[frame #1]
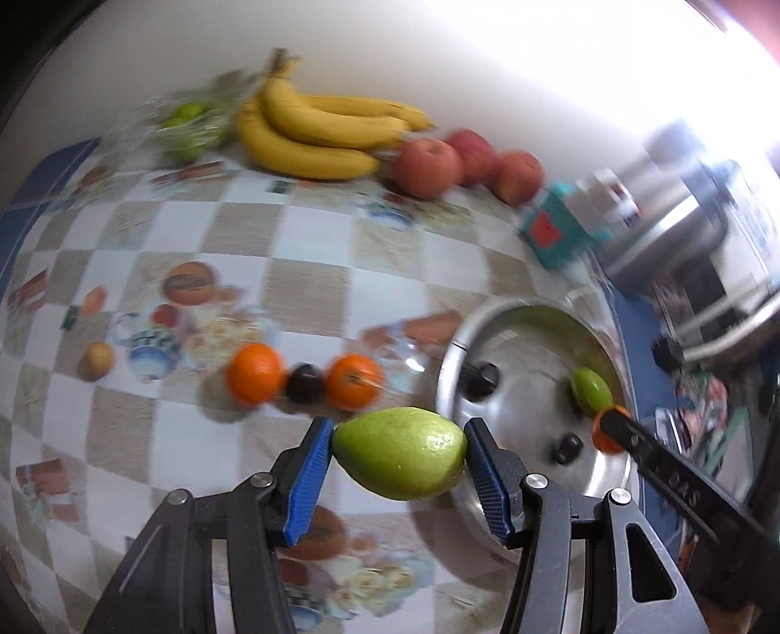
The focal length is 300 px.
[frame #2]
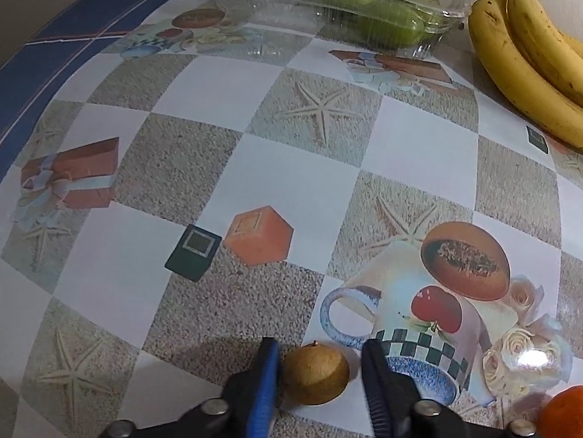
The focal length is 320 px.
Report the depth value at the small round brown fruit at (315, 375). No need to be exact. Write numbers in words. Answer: Eleven centimetres.
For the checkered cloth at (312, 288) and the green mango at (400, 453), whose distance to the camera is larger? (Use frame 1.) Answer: The checkered cloth.
